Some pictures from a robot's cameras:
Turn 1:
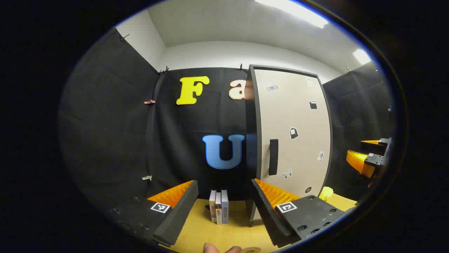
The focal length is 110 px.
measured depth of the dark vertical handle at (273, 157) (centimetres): 35.3
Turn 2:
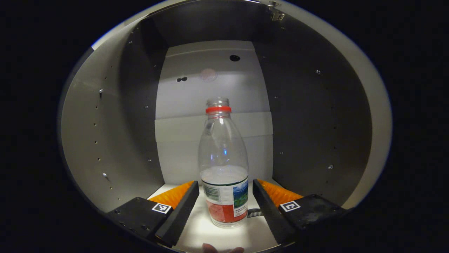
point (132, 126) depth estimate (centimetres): 19.5
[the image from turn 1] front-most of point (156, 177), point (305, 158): point (305, 158)
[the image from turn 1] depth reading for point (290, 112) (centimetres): 38.8
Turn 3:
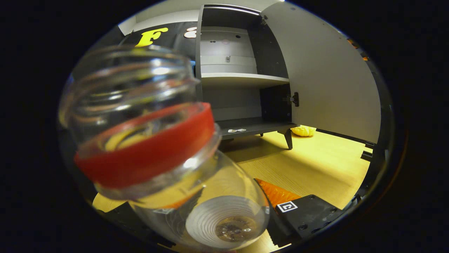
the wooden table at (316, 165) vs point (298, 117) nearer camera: wooden table at (316, 165)
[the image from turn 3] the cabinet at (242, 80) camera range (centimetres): 37.1
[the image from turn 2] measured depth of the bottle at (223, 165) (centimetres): 11.0
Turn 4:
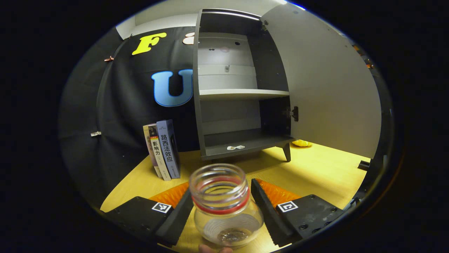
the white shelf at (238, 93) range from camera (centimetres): 31.7
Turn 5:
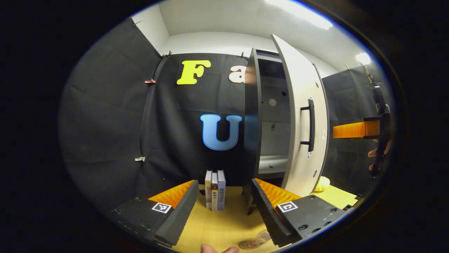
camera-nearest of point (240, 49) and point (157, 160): point (157, 160)
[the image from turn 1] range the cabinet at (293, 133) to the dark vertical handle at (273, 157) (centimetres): 13.4
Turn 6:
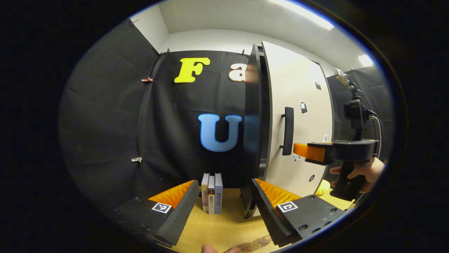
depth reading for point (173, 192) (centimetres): 9.7
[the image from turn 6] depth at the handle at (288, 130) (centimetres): 25.6
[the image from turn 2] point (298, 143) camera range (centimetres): 17.6
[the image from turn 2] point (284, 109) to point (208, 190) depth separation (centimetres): 11.2
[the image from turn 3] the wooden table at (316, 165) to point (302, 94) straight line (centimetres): 28.9
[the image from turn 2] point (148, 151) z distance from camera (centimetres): 24.7
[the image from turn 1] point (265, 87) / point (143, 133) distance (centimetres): 91.9
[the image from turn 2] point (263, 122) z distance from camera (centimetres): 29.3
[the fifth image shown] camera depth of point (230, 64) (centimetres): 93.0
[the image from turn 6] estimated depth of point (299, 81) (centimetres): 33.7
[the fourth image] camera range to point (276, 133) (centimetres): 48.7
